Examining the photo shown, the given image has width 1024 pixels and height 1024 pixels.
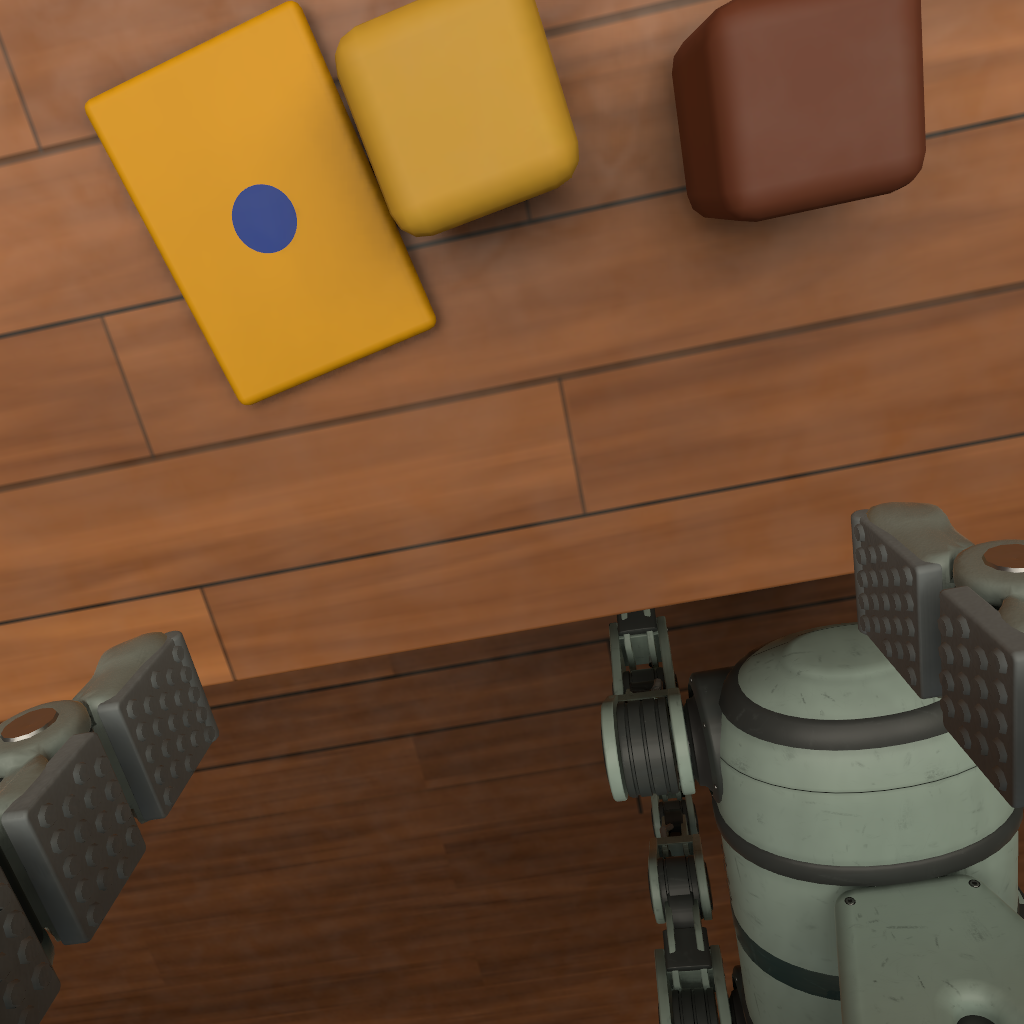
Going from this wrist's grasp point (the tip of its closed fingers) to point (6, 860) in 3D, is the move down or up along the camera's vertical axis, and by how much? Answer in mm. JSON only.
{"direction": "down", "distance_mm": 24}

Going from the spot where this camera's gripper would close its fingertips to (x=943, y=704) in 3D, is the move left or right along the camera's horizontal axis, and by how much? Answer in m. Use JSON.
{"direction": "right", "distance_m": 0.058}

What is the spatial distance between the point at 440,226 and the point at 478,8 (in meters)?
0.09

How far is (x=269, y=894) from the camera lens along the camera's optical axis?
1.60m

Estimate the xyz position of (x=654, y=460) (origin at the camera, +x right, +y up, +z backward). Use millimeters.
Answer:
(88, 32, -522)

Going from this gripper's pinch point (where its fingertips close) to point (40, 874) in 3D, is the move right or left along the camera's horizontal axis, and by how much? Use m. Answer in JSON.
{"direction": "left", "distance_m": 0.061}

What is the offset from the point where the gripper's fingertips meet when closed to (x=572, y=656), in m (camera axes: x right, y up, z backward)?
(0.101, -0.222, -1.265)

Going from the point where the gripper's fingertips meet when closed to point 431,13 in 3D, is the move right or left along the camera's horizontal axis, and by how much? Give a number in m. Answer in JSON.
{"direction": "left", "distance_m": 0.034}

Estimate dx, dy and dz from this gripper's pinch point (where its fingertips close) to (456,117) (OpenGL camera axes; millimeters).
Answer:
(-24, 187, -208)

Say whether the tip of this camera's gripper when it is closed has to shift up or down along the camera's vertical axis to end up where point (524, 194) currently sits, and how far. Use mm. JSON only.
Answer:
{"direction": "up", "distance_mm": 161}

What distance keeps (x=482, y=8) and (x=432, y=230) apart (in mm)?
89

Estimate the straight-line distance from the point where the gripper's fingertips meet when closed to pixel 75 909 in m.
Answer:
0.08

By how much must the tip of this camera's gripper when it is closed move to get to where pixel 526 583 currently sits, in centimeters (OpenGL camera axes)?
(0.9, -2.7, -40.4)

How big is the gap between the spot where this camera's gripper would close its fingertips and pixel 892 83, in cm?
32.3

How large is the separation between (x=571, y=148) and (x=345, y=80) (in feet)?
0.33

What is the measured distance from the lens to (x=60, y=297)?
1.617 feet

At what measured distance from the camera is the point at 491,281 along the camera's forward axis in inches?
19.13

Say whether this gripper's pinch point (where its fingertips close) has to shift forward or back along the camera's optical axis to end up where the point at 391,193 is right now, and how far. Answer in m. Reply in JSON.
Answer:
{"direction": "forward", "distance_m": 0.223}

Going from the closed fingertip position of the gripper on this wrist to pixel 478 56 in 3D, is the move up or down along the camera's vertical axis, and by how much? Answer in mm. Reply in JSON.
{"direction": "up", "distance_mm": 209}

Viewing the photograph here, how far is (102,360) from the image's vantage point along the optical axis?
505 mm
